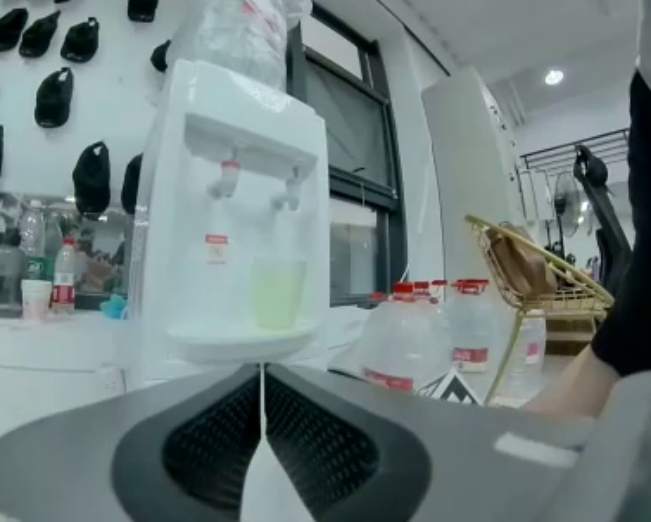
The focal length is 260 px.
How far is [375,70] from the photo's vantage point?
196.0 cm

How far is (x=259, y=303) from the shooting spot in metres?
0.355

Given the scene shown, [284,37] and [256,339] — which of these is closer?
[256,339]

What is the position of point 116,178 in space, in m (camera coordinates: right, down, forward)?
(-0.733, -0.289, 0.701)

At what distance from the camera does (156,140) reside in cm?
28.2

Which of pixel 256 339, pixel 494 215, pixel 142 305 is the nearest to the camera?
pixel 142 305

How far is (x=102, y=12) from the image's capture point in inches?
22.30

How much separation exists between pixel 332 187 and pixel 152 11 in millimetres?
1287

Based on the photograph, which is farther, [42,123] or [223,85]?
[42,123]

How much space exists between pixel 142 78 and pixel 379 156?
1.501 meters

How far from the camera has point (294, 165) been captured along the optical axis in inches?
16.48

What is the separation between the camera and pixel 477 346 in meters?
1.026

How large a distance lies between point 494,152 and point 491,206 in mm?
314

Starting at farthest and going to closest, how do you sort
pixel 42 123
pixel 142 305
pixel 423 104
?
1. pixel 423 104
2. pixel 42 123
3. pixel 142 305

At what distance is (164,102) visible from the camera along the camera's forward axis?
0.893ft

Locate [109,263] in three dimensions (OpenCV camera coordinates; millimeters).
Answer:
(-734, 24, 699)

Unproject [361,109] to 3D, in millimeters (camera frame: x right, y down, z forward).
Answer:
(290, -1033, 1662)

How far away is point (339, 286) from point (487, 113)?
1393 millimetres

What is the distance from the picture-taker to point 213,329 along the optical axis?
0.310m

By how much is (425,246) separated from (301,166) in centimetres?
143.5

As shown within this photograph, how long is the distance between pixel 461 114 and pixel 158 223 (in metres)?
1.889

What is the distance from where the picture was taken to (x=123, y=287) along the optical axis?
73.4cm

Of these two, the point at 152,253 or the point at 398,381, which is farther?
the point at 398,381
